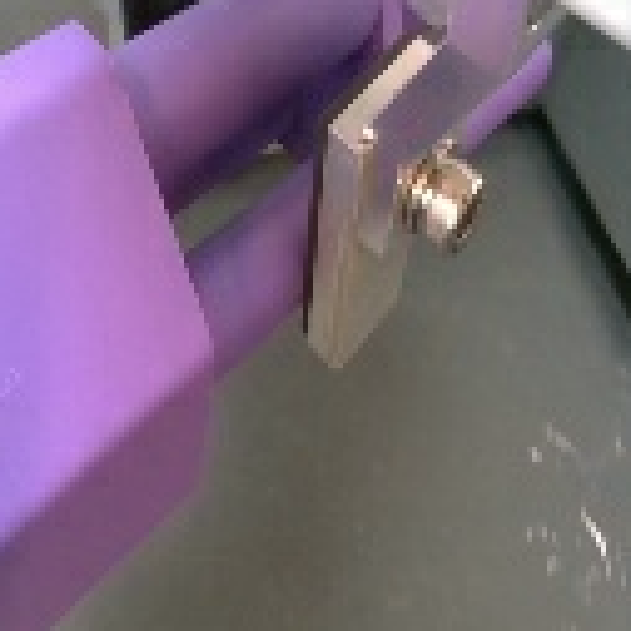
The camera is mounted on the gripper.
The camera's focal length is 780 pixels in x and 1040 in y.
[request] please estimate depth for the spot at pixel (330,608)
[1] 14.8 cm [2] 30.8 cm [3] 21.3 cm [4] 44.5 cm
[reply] [3]
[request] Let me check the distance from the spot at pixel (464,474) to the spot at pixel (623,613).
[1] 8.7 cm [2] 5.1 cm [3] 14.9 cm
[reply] [2]
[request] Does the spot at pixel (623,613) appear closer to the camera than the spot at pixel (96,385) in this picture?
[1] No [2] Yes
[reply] [1]
